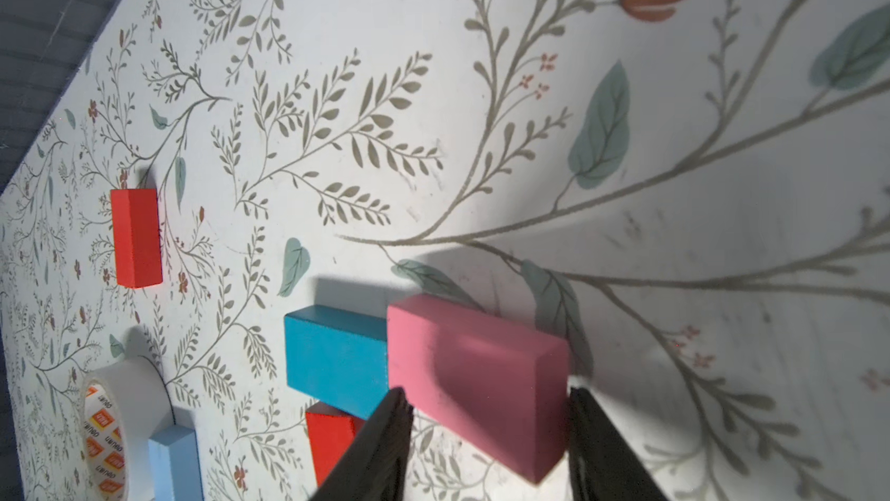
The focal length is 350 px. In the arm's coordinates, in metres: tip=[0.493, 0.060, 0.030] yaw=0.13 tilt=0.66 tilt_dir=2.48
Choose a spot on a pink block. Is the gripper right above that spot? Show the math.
Pink block: at (476, 378)
Going straight down, the gripper lands at: (493, 407)
Error right in the image ≈ -0.003 m
Error up in the image ≈ 0.008 m
Image right, in the arm's axes = (cos(yaw), sin(yaw)) = (cos(0.13), sin(0.13)) = (0.992, 0.130)
Image up, in the arm's axes = (-sin(yaw), cos(yaw)) = (-0.130, 0.992)
Move = error right · image right + error up · image up = -0.003 · (0.992, 0.130) + 0.008 · (-0.130, 0.992) = (-0.004, 0.008) m
New position = tip + move = (0.493, 0.060) + (-0.004, 0.008) = (0.489, 0.068) m
Length of the move = √((-0.004)² + 0.008²) = 0.009 m
Lined up (within 0.02 m)? 0.009 < 0.02, so yes
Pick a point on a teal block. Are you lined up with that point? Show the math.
Teal block: at (334, 359)
Going straight down, the gripper lands at: (493, 407)
Error right in the image ≈ -0.070 m
Error up in the image ≈ -0.005 m (as if seen from straight overhead; perspective puts the point's pixel above the landing spot)
Image right, in the arm's axes = (cos(yaw), sin(yaw)) = (cos(0.13), sin(0.13)) = (0.992, 0.130)
Image up, in the arm's axes = (-sin(yaw), cos(yaw)) = (-0.130, 0.992)
Move = error right · image right + error up · image up = -0.070 · (0.992, 0.130) + (-0.005) · (-0.130, 0.992) = (-0.069, -0.014) m
New position = tip + move = (0.493, 0.060) + (-0.069, -0.014) = (0.424, 0.046) m
Length of the move = √((-0.069)² + (-0.014)²) = 0.070 m
Lined up (within 0.02 m)? 0.070 ≥ 0.02, so no
